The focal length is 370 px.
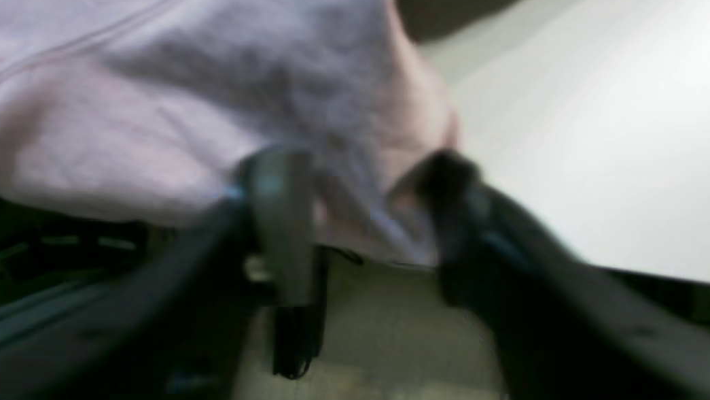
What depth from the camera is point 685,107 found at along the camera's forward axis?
11.2cm

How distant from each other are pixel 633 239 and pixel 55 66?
20.0 centimetres

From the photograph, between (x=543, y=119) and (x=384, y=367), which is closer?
(x=543, y=119)

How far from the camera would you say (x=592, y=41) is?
11.3 cm

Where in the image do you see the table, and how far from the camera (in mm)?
(615,162), 116 mm

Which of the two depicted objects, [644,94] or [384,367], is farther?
[384,367]

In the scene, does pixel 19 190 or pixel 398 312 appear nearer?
pixel 19 190

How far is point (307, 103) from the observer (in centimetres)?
10.5

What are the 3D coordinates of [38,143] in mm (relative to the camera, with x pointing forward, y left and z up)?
(134, 110, 20)

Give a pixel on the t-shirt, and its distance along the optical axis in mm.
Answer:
[173, 81], 113 mm

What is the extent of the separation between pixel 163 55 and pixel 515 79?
10.8 cm

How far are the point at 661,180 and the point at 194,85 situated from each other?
0.487ft

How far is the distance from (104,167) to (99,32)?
45mm

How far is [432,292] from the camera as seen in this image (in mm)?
871

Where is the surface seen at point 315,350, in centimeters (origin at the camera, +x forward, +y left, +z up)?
(90.9, 9.5, -36.7)

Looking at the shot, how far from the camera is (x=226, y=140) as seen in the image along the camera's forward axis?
115mm

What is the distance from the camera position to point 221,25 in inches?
4.14

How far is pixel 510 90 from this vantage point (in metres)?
0.117

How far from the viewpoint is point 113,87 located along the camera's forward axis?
128mm
